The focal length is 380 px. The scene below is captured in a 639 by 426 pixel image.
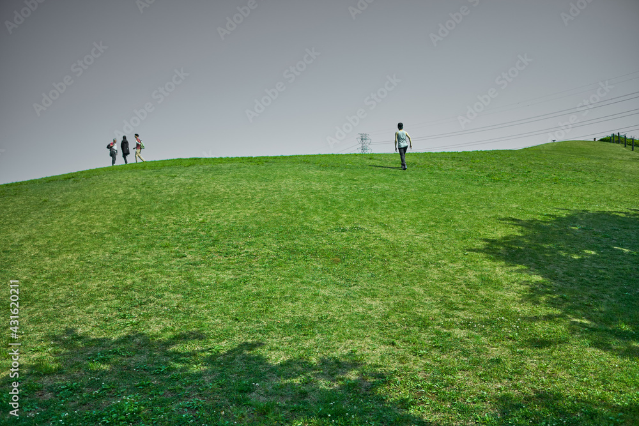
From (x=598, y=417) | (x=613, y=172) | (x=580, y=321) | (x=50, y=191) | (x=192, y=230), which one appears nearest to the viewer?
(x=598, y=417)

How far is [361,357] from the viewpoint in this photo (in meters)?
6.82

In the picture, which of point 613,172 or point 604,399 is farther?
point 613,172

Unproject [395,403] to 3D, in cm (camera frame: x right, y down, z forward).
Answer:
(113, 281, 554)

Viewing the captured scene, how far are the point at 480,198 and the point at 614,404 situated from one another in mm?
12886

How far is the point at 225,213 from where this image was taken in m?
15.4

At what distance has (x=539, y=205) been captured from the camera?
1609cm

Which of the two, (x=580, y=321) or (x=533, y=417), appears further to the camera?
(x=580, y=321)

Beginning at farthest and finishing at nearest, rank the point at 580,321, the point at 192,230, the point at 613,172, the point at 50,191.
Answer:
1. the point at 613,172
2. the point at 50,191
3. the point at 192,230
4. the point at 580,321

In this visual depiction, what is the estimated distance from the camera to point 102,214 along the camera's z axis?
50.3 feet

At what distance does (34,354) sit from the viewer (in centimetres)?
695

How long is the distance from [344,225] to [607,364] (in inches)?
343

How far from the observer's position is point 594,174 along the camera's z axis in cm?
2322

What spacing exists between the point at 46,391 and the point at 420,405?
5747mm

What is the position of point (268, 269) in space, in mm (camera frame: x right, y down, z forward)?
(-1439, 1611, 10633)

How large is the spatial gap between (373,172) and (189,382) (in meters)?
18.2

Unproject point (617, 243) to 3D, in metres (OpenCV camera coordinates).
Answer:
(9.53, 0.98, 12.00)

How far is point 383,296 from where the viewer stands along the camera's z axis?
9.16m

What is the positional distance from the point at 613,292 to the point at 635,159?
31097 millimetres

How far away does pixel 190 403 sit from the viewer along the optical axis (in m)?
5.50

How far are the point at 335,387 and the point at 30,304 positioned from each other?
7677mm

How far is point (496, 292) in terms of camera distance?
920cm

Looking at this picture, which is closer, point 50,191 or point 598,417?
point 598,417
